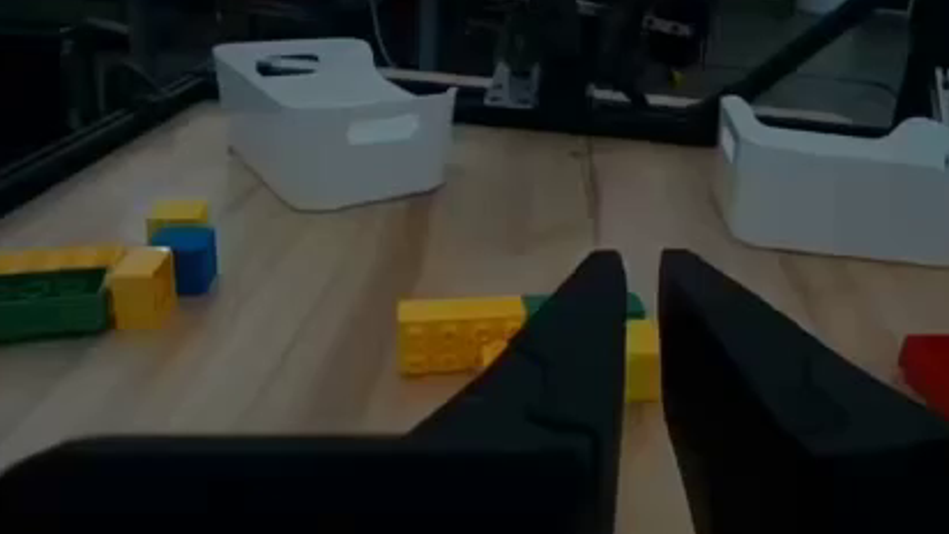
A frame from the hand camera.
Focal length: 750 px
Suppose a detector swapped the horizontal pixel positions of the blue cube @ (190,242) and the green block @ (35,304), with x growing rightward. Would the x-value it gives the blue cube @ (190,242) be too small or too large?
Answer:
Too small.
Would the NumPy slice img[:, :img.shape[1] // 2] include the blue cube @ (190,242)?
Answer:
Yes.
